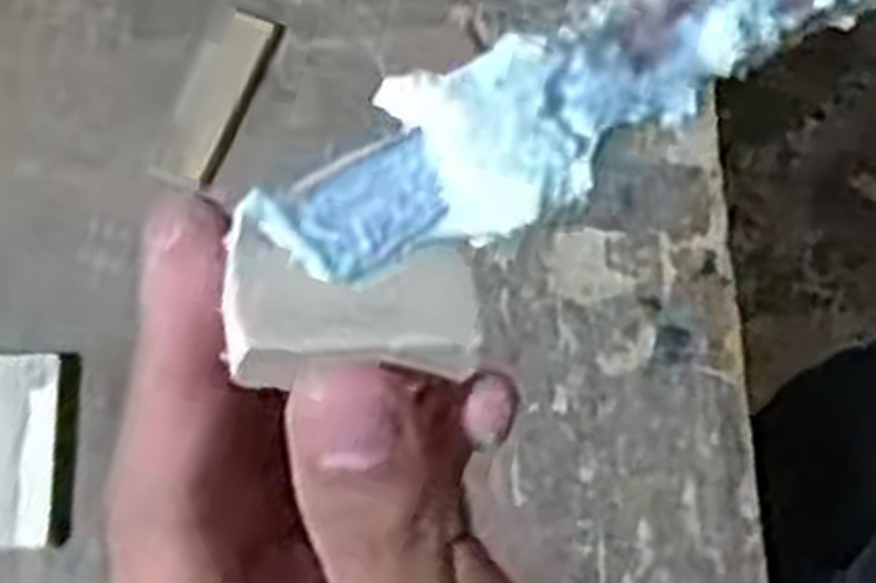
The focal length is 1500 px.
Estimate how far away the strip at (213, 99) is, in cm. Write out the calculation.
Edge pixels: (253, 13), (172, 185)
True span ≈ 9.0 cm
Span in the image = √((253 - 172)² + (185 - 13)²) = 190 px
Depth = focal length × true span / span in the image = 1500 × 9.0 / 190 = 71.1 cm
